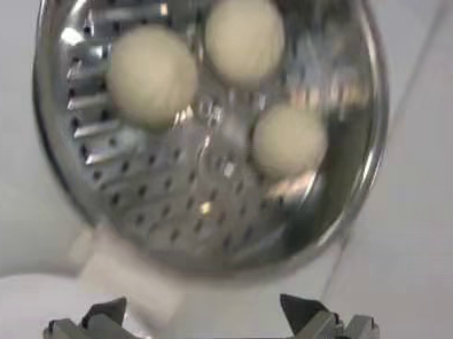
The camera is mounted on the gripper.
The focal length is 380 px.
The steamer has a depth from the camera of 0.34 m.
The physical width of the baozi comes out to 0.07 m.
